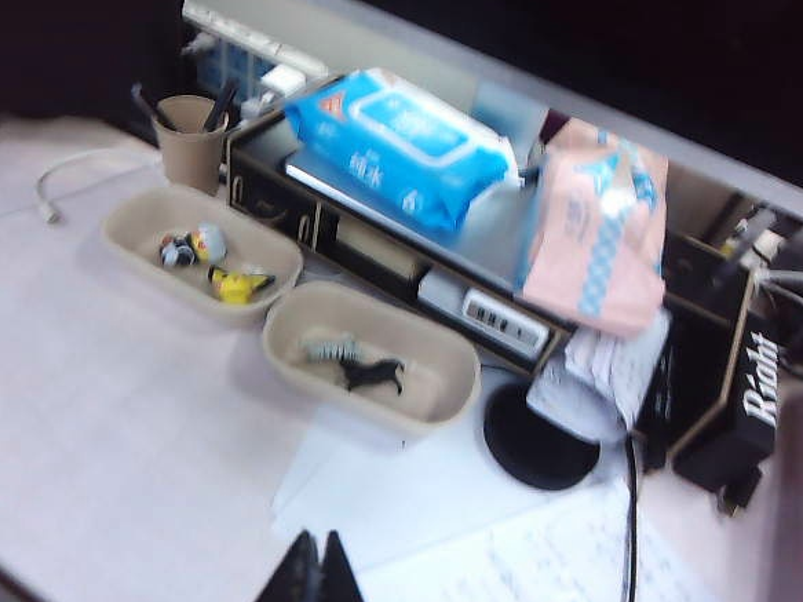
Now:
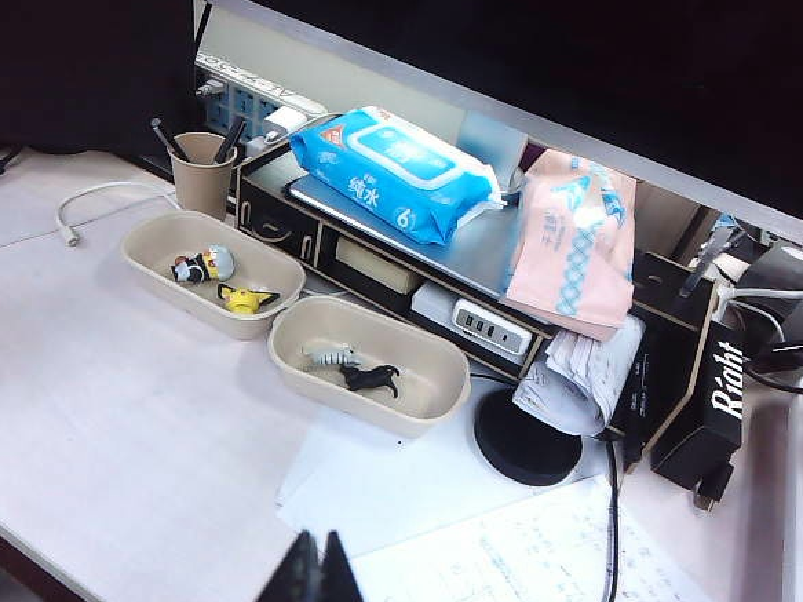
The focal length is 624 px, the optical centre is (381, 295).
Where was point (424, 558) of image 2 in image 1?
[429, 575]
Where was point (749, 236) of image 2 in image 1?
hidden
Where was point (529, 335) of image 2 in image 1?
[546, 330]
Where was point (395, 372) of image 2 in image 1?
[400, 367]
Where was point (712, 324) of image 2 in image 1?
[748, 318]
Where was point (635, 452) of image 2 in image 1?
[658, 460]
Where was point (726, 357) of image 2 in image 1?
[759, 351]
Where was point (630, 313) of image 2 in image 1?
[658, 307]
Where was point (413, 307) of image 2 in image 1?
[420, 294]
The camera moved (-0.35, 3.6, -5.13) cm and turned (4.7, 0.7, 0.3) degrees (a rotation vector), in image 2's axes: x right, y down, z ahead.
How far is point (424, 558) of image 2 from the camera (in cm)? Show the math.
Same point in image 1: (429, 575)
Lens distortion: small
Without the rotation = (429, 575) rotated by (-4.7, -0.7, -0.3) degrees = (425, 638)
Disparity in y = 638 - 558 = 80 px
Pixels from centre = 638 - 295 = 343 px
Depth = (focal length · move down - pixels from centre · move ahead) / disparity = (624 · 3.6 - 343 · (-5.13)) / 80 = (2246.4 - (-1759.59)) / 80 = 4005.99 / 80 = 50.1 cm
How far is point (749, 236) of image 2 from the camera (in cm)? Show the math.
Same point in image 1: hidden, so can't triangulate
Depth by eye ≈ 95.0 cm
